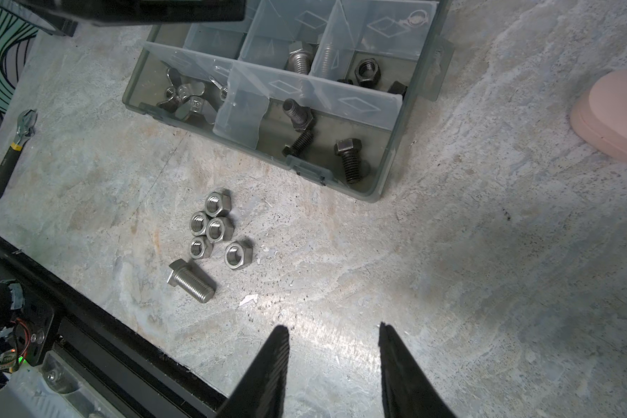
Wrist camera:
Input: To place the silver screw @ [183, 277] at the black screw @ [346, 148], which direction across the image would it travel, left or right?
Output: Right
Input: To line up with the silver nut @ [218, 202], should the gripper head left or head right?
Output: Left
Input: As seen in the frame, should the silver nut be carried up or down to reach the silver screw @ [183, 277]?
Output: Down
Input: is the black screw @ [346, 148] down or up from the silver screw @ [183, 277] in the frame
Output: Up
